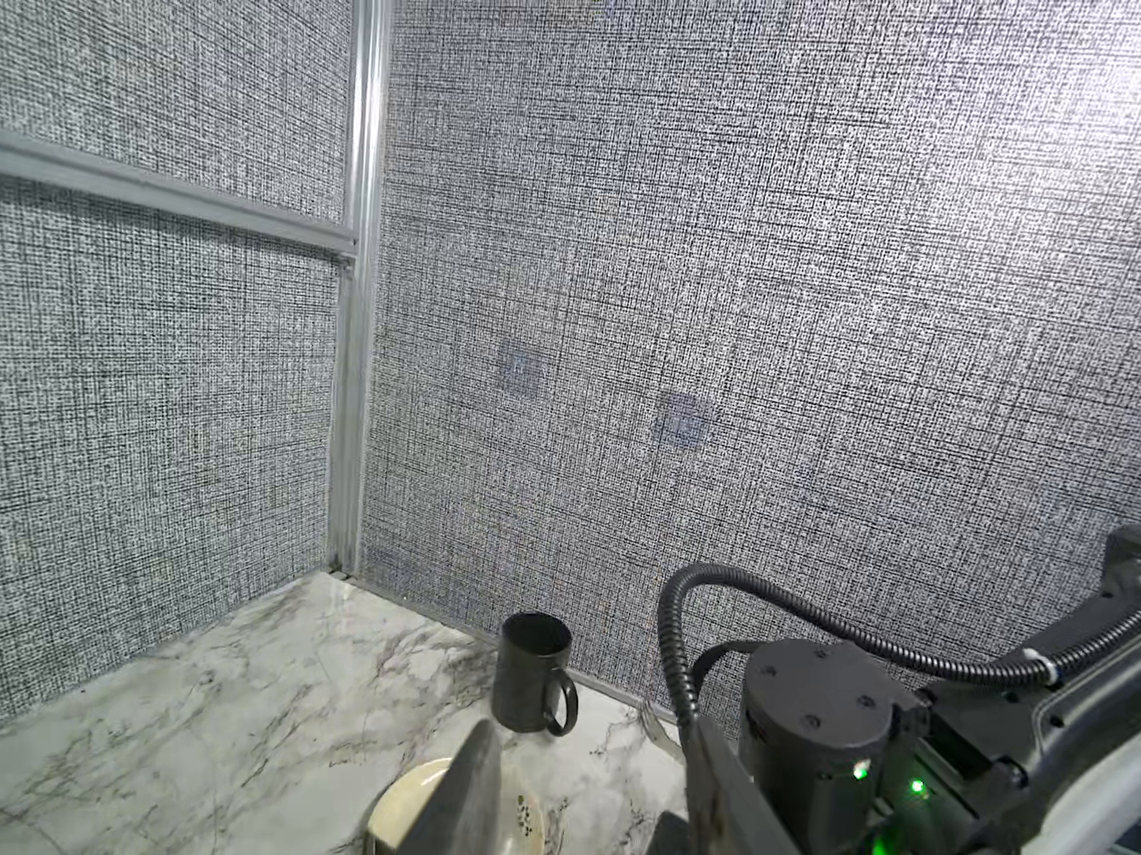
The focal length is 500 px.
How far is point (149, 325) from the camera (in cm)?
52.2
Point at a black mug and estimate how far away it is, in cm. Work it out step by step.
Pixel: (531, 673)
Endpoints: (496, 668), (568, 676)
Apparent size = sqrt((568 - 496)**2 + (676 - 668)**2) = 72 px
Actual size ~ 7.9 cm
Distance = focal length * actual size / apparent size = 500 * 7.9 / 72 = 54.9 cm
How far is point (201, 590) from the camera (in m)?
0.623
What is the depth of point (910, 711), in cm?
20.0
